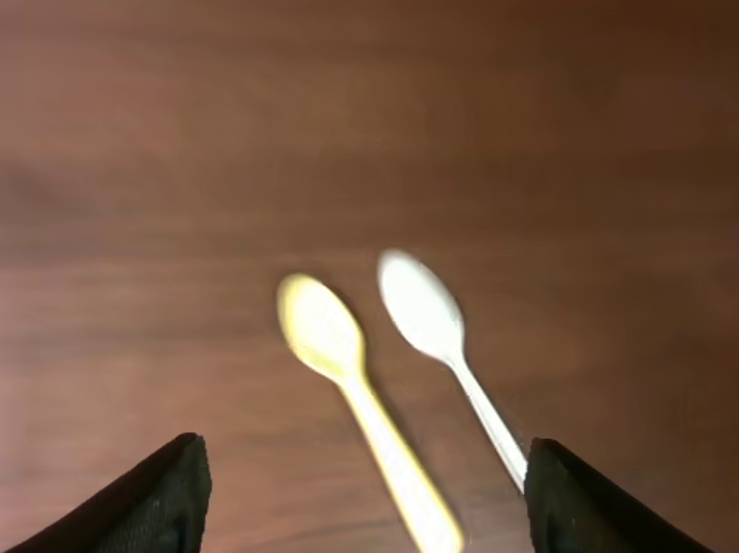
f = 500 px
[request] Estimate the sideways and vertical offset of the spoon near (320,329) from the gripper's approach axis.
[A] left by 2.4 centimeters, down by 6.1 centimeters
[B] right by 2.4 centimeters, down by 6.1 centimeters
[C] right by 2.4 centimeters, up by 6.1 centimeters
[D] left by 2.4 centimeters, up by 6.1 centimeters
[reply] [A]
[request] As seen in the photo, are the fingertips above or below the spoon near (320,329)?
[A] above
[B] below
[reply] [B]
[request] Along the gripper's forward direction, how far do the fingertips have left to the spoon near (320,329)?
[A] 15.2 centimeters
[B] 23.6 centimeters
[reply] [A]
